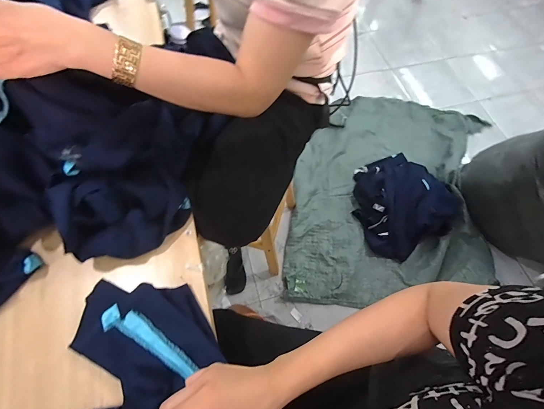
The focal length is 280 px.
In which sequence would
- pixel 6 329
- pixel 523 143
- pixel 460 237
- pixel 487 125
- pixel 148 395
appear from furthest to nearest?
pixel 487 125, pixel 460 237, pixel 523 143, pixel 6 329, pixel 148 395

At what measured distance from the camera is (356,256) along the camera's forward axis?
4.194 ft

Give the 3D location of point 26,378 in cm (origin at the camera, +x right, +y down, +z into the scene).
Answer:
(-34.0, 24.3, 39.8)

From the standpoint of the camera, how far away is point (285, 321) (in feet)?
3.799

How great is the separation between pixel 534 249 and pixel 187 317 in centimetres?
132.7

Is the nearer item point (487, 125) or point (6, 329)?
point (6, 329)

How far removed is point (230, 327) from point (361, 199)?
102.9 centimetres

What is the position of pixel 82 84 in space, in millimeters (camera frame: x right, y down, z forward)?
(-273, -172, 430)

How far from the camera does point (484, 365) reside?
20.0 cm

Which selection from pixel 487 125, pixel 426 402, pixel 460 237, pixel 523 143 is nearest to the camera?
pixel 426 402

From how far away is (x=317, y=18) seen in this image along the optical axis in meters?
0.359

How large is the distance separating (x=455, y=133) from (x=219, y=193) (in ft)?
5.080

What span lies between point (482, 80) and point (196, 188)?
2.307 m

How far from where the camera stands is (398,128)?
158.1 centimetres

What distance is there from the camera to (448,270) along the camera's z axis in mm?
1246

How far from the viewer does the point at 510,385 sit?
0.557ft

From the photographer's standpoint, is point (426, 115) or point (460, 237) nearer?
point (460, 237)

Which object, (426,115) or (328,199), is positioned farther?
(426,115)

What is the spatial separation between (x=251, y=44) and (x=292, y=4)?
66 millimetres

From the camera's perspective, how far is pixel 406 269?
4.062ft

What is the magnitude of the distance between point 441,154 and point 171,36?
139.1cm

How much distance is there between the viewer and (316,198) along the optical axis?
140.6cm

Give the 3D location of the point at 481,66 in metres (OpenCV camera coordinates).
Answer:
(1.523, -0.994, 2.051)
